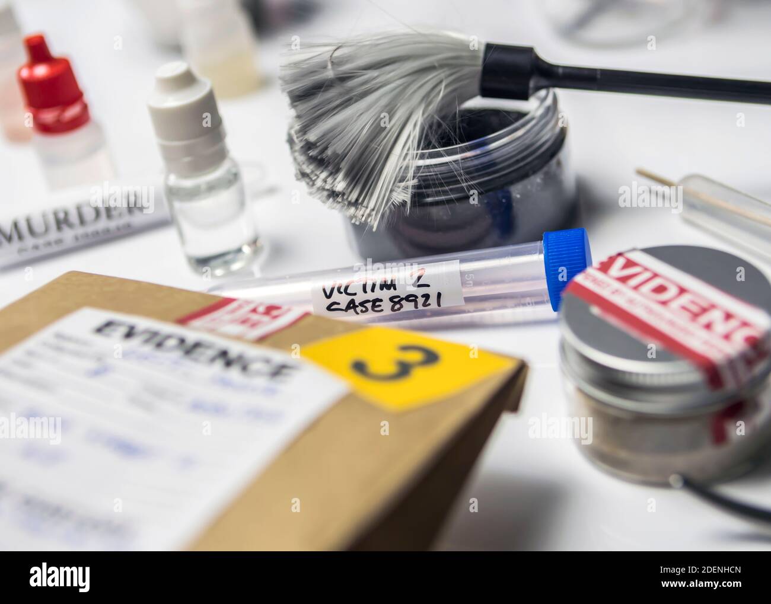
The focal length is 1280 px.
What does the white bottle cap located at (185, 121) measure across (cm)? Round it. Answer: 2cm.
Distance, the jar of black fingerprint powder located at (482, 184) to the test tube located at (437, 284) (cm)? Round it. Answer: 3cm.
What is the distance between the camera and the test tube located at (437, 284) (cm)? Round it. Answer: 35cm.
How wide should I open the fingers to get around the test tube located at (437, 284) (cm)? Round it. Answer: 2cm.
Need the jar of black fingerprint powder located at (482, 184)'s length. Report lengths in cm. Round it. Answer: 7cm.
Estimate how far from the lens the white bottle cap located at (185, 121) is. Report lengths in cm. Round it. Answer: 36cm.
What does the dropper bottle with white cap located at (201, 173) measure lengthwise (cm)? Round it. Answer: 6cm.
